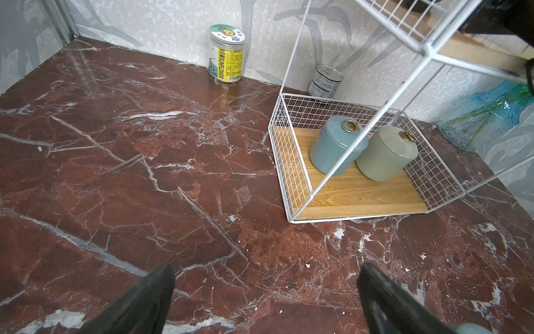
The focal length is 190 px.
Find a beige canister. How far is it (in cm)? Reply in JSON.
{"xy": [390, 152], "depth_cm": 31.1}
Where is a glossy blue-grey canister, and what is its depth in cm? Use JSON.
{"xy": [342, 129], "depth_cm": 30.0}
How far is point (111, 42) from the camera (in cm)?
44.3
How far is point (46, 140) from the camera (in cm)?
26.7
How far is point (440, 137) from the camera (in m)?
0.58
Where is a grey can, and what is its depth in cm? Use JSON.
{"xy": [327, 79], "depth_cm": 46.5}
